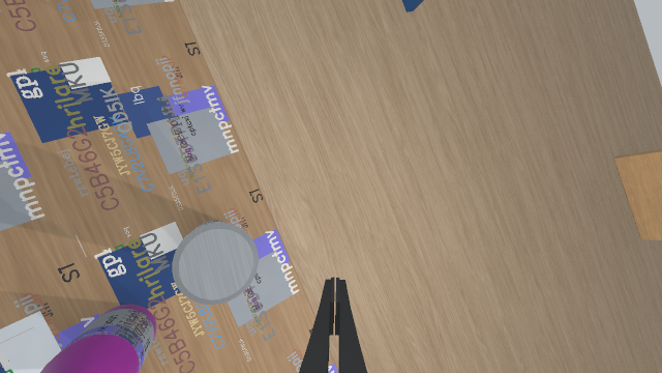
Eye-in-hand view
For the gripper to line up with the bottle, what vertical move in the tool frame is needed, in centimeters?
Answer: down 7.8
how far left-right is the can relative to the hand
Report lengths in centimeters.
Answer: left 7.8
does the gripper need to shift right to line up with the bottle
(yes/no)
Answer: No.
For this image, determine the depth of the can. Report lengths in centimeters. Just the number.
Answer: 18.0
How far past the fingertips, in the pointing direction, is the bottle, in centimeters? Just the number.
Answer: 3.6
